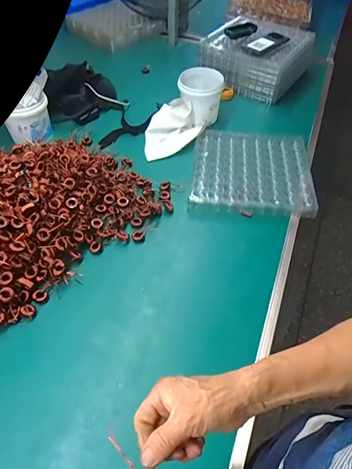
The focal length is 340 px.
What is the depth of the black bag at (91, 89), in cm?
99.9
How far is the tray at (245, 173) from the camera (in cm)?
86.3
